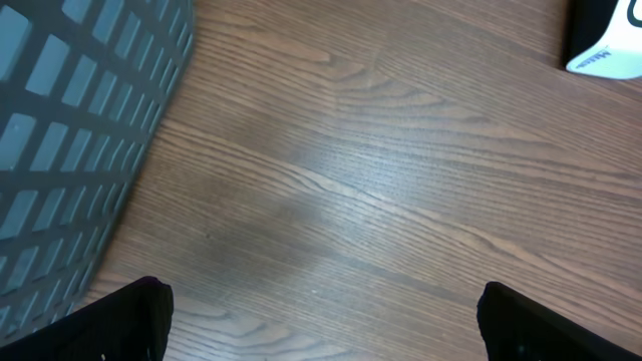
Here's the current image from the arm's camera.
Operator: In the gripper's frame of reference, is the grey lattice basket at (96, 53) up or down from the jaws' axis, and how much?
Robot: Up 5.8 centimetres
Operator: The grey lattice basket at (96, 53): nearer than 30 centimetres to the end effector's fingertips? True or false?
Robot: True
